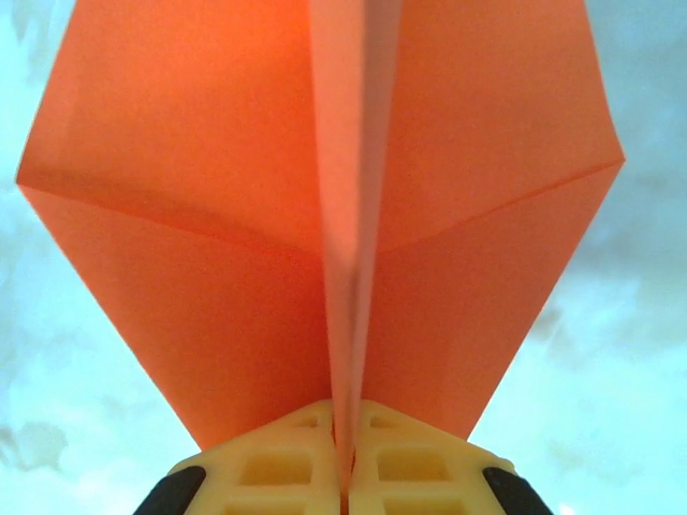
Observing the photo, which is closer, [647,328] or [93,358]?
[647,328]

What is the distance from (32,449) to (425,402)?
0.620 ft

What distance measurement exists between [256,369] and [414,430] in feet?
0.11

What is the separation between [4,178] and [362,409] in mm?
189

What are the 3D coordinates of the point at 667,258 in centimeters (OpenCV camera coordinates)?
(10.2, -0.1, 13.2)

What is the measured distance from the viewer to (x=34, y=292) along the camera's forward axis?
0.594 feet

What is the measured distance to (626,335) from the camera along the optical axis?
13.6 cm

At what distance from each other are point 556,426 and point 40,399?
211mm

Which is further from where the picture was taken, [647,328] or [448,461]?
[647,328]

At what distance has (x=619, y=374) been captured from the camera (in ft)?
0.45

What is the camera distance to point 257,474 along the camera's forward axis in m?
0.07

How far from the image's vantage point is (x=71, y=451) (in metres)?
0.18

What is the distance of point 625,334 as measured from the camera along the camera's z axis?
13.6 centimetres

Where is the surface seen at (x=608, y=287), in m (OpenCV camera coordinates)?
(0.086, 0.008, 0.136)

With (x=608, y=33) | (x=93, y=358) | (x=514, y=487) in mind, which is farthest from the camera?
(x=93, y=358)

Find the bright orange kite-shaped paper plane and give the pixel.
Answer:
[204, 184]

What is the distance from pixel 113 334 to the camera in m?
0.17

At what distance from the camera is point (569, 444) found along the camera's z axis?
0.467 ft
